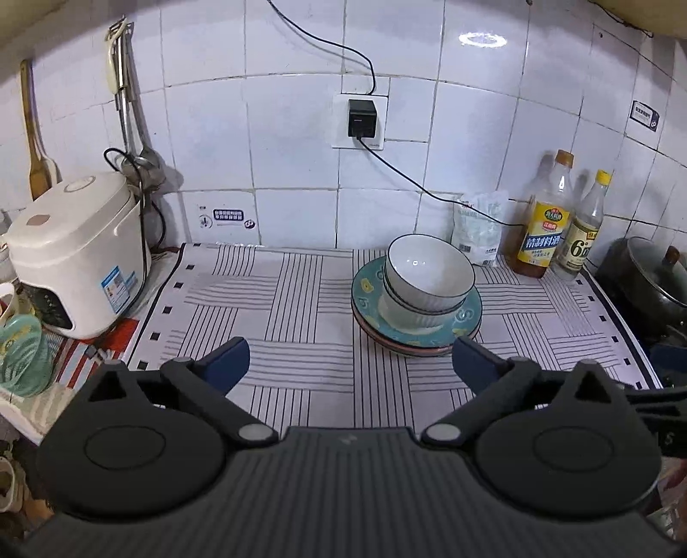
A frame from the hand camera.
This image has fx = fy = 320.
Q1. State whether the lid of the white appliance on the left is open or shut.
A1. Shut

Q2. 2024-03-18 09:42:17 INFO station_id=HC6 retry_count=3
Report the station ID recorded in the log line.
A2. HC6

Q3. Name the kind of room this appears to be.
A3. A kitchen

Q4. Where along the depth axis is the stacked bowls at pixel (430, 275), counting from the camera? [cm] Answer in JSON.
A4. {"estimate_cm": 44.1}

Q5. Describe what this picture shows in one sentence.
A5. Black robot gripper parts reach over a kitchen counter with stacked bowls on plates, a white rice cooker, two bottles and a pot, against a white tiled wall.

